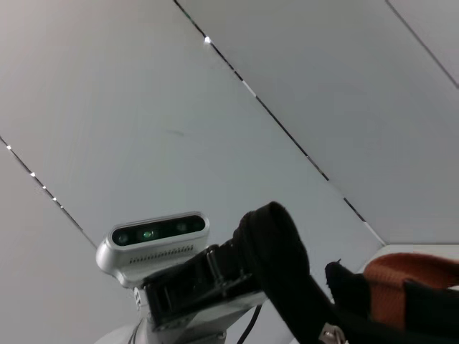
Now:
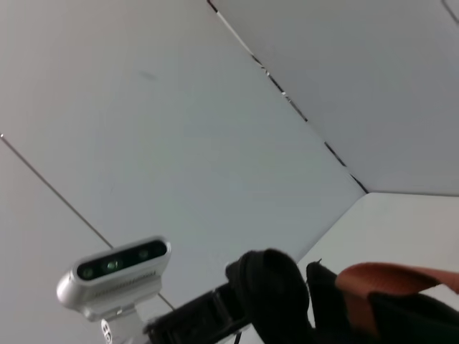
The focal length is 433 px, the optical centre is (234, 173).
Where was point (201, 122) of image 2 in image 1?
[224, 174]
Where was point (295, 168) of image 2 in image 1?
[313, 218]
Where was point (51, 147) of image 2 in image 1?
[88, 195]
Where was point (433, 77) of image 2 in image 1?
[437, 129]
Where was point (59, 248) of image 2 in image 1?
[89, 291]
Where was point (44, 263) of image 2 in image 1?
[74, 306]
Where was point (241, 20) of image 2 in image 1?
[262, 83]
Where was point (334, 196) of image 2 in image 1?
[353, 247]
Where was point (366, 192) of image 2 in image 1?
[384, 244]
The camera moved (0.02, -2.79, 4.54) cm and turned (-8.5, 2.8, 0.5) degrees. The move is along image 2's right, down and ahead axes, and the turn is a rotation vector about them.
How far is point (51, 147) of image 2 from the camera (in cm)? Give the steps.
Match in image 1: (88, 195)
Lens distortion: small
Corrected for the turn = (88, 195) rotated by (8.5, -2.8, -0.5) degrees = (63, 132)
Parallax in y = 132 − 147 = -15 px
Pixels from centre = 132 − 173 = -41 px
Depth = (focal length × move down − pixels from centre × move ahead) ÷ parallax = (433 × (-2.79) − (-41) × 4.54) ÷ (-15) = (-1208.07 − (-186.14)) ÷ (-15) = -1021.93 ÷ (-15) = 68.1 cm
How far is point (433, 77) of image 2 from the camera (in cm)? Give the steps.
Match in image 1: (437, 129)
Lens distortion: small
Corrected for the turn = (437, 129) rotated by (8.5, -2.8, -0.5) degrees = (416, 63)
Parallax in x = 416 − 433 = -17 px
Pixels from centre = 416 − 234 = 182 px
Depth = (focal length × move right − pixels from centre × move ahead) ÷ parallax = (433 × 0.02 − 182 × 4.54) ÷ (-17) = (8.66 − 826.28) ÷ (-17) = -817.62 ÷ (-17) = 48.1 cm
